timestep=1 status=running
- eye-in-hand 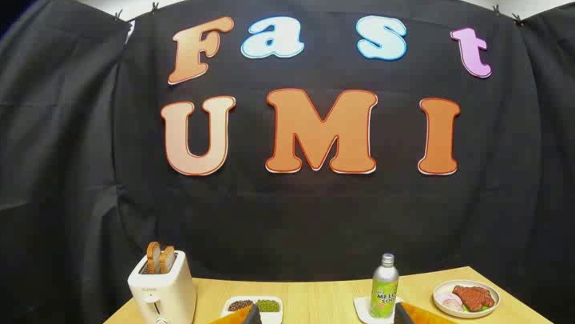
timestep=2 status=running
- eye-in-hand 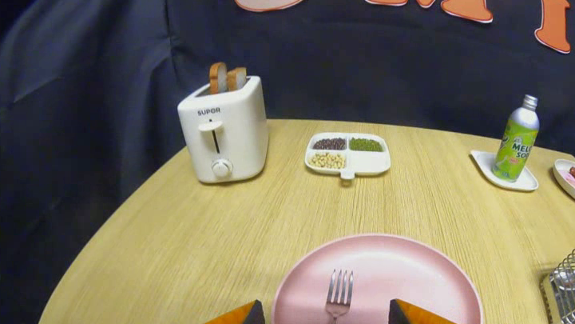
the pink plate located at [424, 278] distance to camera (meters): 0.223
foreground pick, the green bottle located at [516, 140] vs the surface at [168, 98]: green bottle located at [516, 140]
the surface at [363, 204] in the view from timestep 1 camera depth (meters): 0.822
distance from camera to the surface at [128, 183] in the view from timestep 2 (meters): 0.836
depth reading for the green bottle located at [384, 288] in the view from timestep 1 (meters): 0.474
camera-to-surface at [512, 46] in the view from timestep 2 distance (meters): 0.455
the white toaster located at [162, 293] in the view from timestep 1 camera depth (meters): 0.445
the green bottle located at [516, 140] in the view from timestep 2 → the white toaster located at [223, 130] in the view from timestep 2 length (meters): 0.493
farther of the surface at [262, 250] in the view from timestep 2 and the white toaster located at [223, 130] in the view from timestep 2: white toaster located at [223, 130] in the view from timestep 2
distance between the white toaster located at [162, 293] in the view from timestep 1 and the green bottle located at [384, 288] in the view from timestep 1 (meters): 0.487
